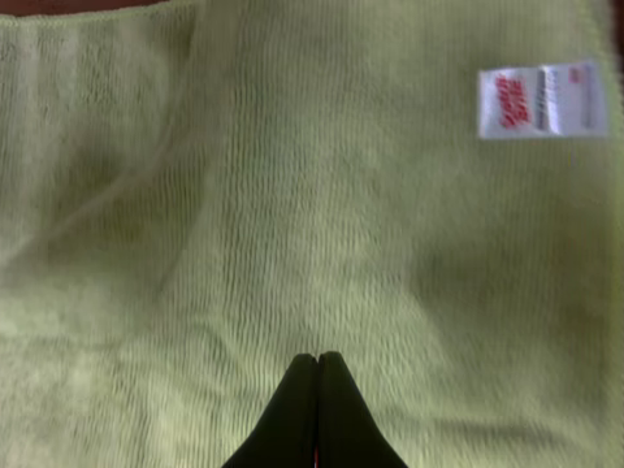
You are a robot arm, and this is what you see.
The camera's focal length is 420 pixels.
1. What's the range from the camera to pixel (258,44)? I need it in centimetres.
The depth is 15.9 cm.
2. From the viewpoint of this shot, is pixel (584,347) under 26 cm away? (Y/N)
Y.
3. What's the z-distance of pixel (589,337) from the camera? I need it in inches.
I'd say 5.0 in.
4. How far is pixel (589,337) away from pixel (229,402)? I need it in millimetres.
Just about 124 mm.
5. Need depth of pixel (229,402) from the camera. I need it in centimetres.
About 15.8 cm.
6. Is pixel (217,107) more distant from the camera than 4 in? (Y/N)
Y.
